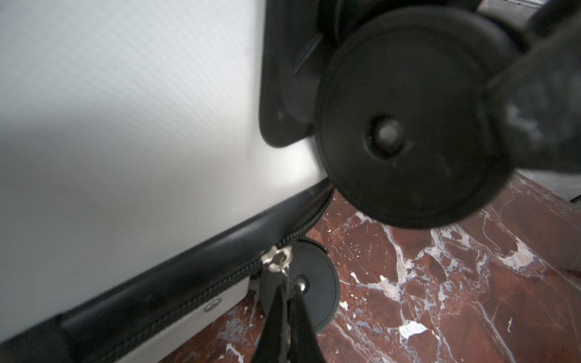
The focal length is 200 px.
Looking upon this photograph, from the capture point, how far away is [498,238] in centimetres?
26.5

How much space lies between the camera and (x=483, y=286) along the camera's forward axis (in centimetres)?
21.7

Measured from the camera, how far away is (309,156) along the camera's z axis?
0.086 metres

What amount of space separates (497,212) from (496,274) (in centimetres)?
11.2

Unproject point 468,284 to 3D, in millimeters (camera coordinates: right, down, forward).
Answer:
(190, 103, 216)

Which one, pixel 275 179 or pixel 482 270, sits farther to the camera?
pixel 482 270

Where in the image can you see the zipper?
(239, 273)

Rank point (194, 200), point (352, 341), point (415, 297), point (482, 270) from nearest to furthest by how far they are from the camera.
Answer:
point (194, 200) < point (352, 341) < point (415, 297) < point (482, 270)

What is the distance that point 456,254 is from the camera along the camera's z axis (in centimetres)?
23.7

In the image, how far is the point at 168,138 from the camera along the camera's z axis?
1.95 inches

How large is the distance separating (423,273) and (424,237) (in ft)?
0.155

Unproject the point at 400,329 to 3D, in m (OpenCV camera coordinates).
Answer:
(0.096, 0.121, 0.177)

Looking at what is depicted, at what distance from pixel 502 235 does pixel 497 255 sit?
0.040 metres

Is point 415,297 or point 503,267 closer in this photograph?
point 415,297

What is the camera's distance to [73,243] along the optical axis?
48 millimetres

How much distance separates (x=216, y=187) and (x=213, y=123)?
0.020 m

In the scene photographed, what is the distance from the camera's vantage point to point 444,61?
0.150 feet

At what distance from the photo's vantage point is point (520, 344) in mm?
186
